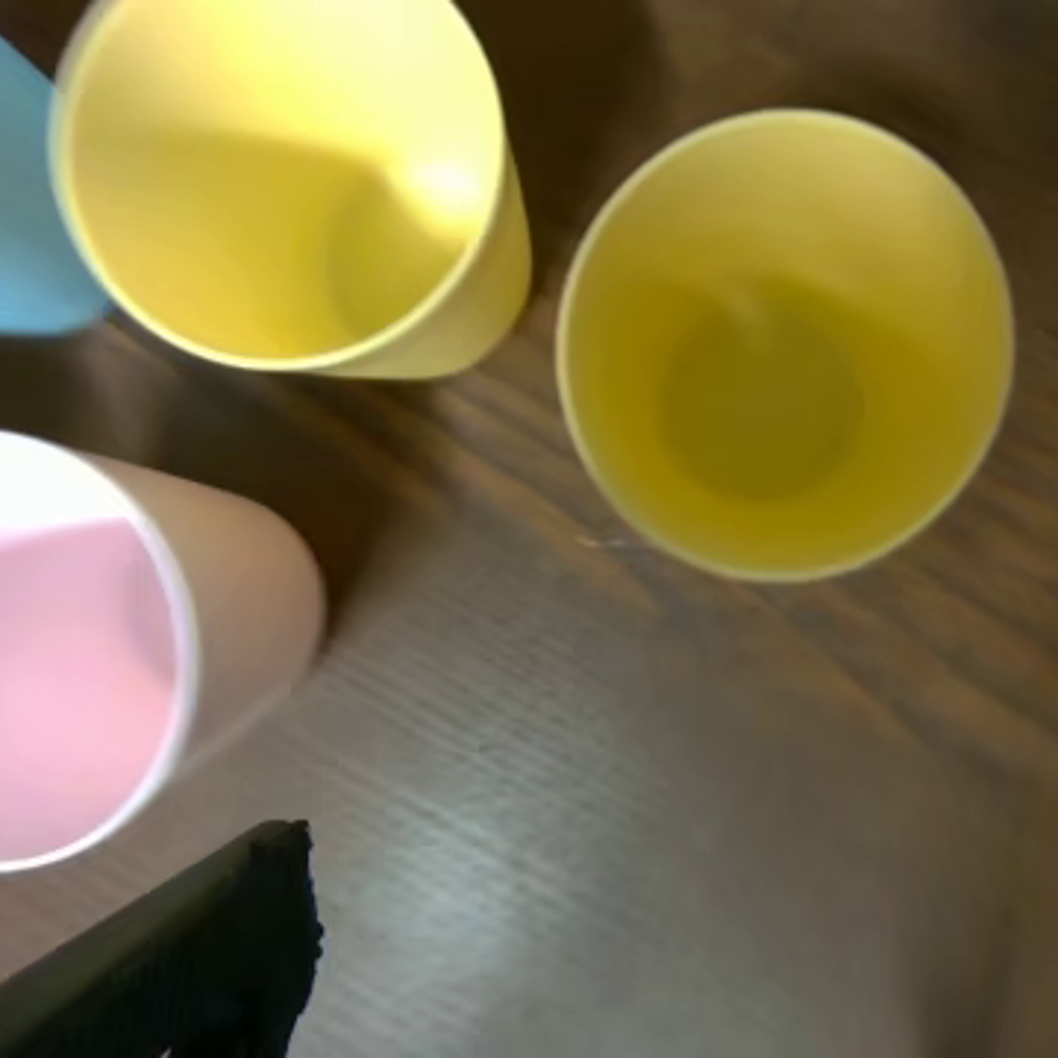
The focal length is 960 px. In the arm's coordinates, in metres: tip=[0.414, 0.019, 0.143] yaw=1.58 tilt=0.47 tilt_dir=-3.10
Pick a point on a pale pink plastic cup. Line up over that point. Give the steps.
Pale pink plastic cup: pixel (36, 621)
Spot straight below the gripper: (679, 670)
Offset right in the image ≈ -0.148 m
Offset up in the image ≈ 0.013 m
Image right, in the arm's axes = (cos(yaw), sin(yaw)) = (cos(1.58), sin(1.58)) = (-0.009, 1.000)
Image up, in the arm's axes = (-sin(yaw), cos(yaw)) = (-1.000, -0.009)
Move = offset right · image right + offset up · image up = -0.148 · (-0.009, 1.000) + 0.013 · (-1.000, -0.009) = (-0.012, -0.148) m
New position = tip + move = (0.414, 0.019) + (-0.012, -0.148) = (0.402, -0.129) m
Length of the move = √((-0.012)² + (-0.148)²) = 0.148 m
Lined up before moving (within 0.02 m)? 0.148 ≥ 0.02, so no
